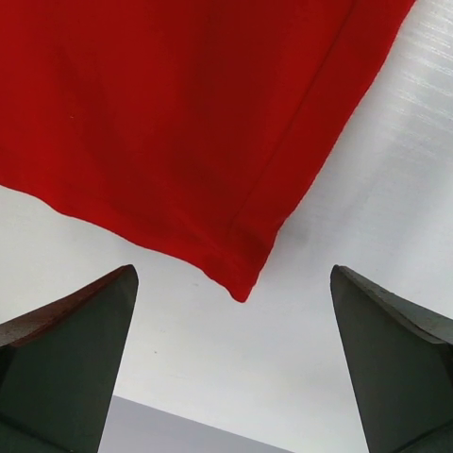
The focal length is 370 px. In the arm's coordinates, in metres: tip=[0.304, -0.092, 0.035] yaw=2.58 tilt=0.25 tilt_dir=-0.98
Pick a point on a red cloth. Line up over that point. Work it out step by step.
Red cloth: at (176, 125)
Where the gripper would land: (244, 232)
Offset right in the image ~ -0.026 m
Offset up in the image ~ 0.050 m
Image right, in the arm's axes = (cos(yaw), sin(yaw)) = (cos(2.58), sin(2.58)) = (-0.846, 0.533)
Image up, in the arm's axes = (-sin(yaw), cos(yaw)) = (-0.533, -0.846)
Move = offset right * image right + offset up * image up = -0.026 * (-0.846, 0.533) + 0.050 * (-0.533, -0.846) = (-0.005, -0.056) m
Target = tip + move = (0.304, -0.092) + (-0.005, -0.056) = (0.299, -0.148) m
Length of the move = sqrt((-0.005)**2 + (-0.056)**2) = 0.056 m
Lined up before moving (within 0.02 m)? 0.056 >= 0.02, so no
